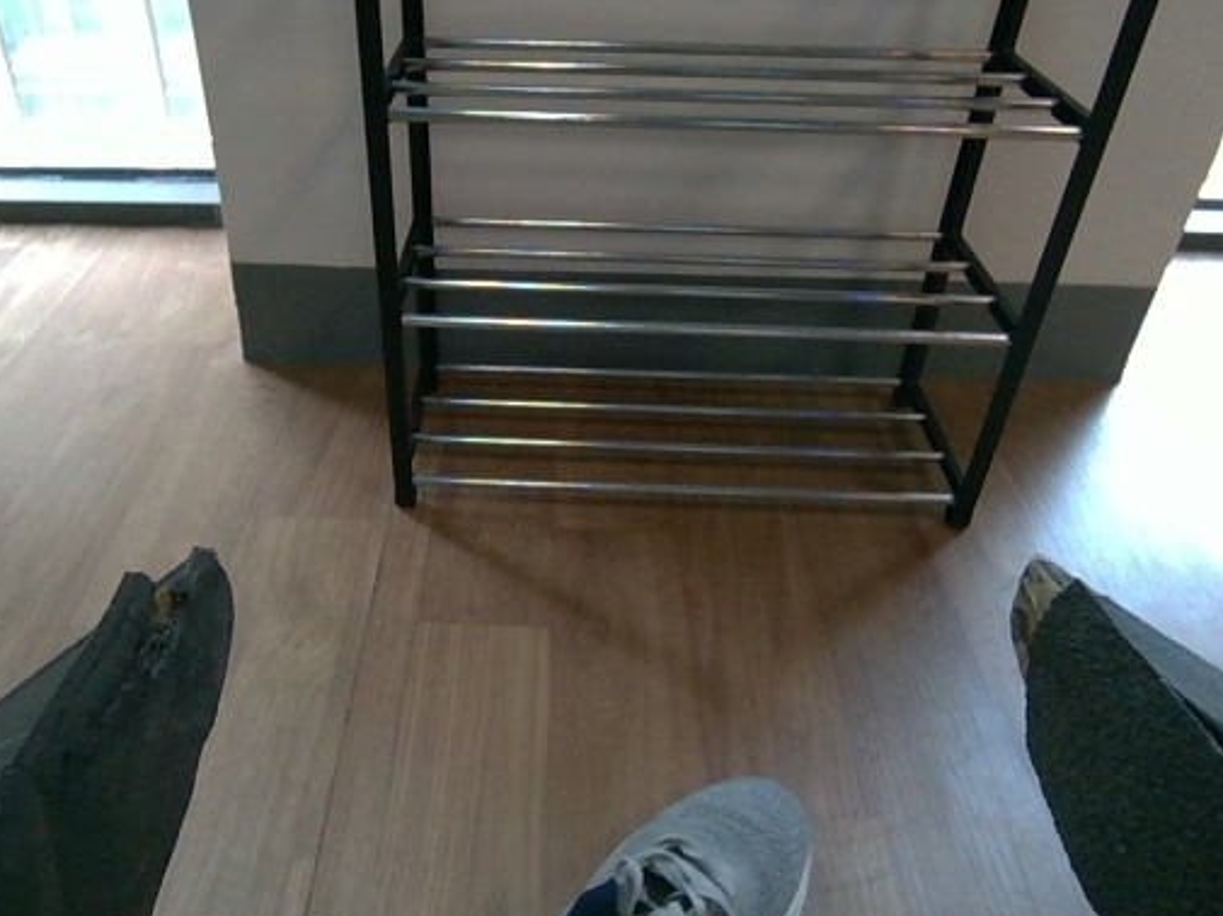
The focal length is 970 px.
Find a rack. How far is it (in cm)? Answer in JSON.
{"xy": [814, 430], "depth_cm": 95.0}
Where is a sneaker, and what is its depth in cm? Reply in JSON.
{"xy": [708, 876], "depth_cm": 50.4}
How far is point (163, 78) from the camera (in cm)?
155.1
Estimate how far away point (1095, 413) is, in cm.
98.0
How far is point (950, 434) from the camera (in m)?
0.944
